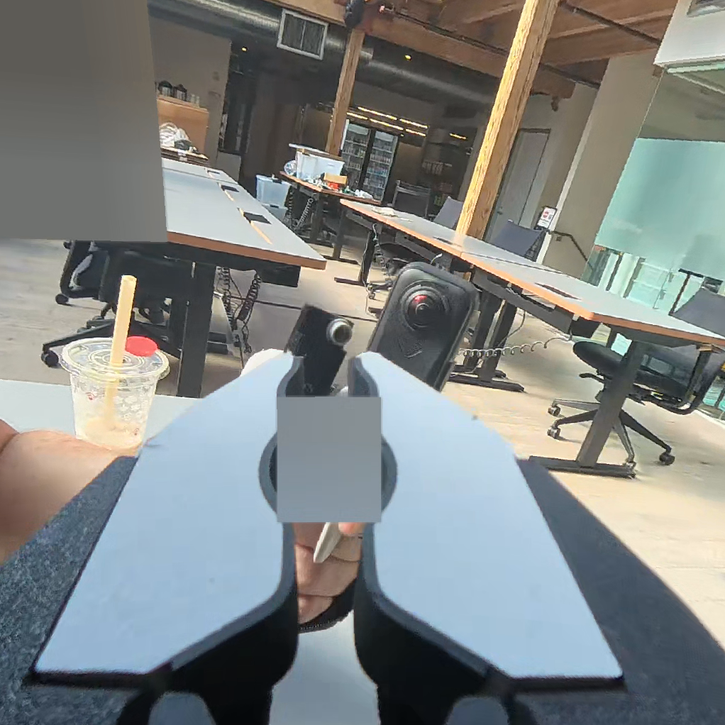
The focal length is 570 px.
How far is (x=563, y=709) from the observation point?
5.9cm

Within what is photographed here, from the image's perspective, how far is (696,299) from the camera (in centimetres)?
331.3

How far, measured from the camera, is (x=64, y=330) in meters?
2.780

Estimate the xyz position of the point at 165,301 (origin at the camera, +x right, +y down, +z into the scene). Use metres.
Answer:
(-0.865, -0.246, 2.466)

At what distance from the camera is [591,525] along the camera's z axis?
0.083m

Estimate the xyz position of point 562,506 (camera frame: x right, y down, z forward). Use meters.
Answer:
(0.030, 0.022, 0.087)

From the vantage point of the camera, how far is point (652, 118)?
522.2cm

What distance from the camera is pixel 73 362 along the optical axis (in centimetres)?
51.0

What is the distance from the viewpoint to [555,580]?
0.074 metres

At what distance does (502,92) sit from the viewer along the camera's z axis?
15.622 ft

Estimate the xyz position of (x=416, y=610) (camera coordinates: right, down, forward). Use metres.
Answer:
(0.006, 0.031, 0.068)

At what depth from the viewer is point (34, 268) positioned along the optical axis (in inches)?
141.13
